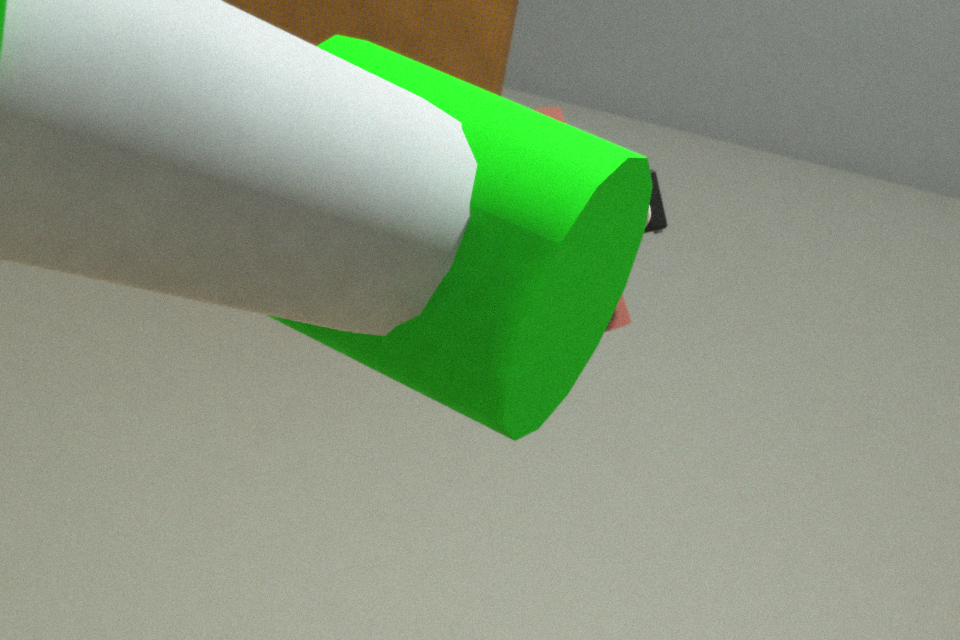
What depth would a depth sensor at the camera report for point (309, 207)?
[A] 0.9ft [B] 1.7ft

A

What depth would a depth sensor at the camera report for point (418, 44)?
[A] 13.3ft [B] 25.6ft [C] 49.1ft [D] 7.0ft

D

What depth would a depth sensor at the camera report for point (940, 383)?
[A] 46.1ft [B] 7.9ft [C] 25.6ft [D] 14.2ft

B

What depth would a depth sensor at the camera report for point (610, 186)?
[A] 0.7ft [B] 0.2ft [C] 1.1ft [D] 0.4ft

C

